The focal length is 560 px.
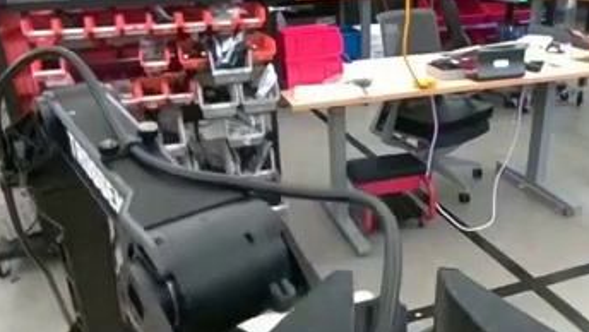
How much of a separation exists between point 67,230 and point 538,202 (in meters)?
2.942

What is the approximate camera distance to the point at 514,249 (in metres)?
2.557

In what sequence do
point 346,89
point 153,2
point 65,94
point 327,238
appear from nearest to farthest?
point 65,94 → point 153,2 → point 346,89 → point 327,238

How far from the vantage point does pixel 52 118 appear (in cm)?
35.2

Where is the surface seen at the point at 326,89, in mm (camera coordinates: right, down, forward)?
(142, -327, 2412)

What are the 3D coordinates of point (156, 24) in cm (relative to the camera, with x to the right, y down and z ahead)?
(-48.9, -50.5, 205.7)

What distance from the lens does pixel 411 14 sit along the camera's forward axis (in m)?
3.100

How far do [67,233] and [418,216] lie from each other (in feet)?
8.161

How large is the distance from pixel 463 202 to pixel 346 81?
1048mm

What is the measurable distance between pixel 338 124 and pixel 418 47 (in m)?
0.806

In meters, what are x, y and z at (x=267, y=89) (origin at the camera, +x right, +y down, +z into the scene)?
(-0.097, -0.293, 2.177)

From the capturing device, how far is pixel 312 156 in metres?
3.733

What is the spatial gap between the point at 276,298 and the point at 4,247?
2.813m

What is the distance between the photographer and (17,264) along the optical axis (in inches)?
106.77

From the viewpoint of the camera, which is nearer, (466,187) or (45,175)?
(45,175)

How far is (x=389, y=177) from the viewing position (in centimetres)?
273.4

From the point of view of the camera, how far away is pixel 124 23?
6.686ft

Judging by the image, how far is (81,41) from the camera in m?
2.055

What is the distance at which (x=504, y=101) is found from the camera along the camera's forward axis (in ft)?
14.169

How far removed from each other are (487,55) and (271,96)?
994 millimetres

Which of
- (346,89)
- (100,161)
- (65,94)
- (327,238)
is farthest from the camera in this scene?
(327,238)

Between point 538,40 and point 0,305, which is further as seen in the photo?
point 538,40
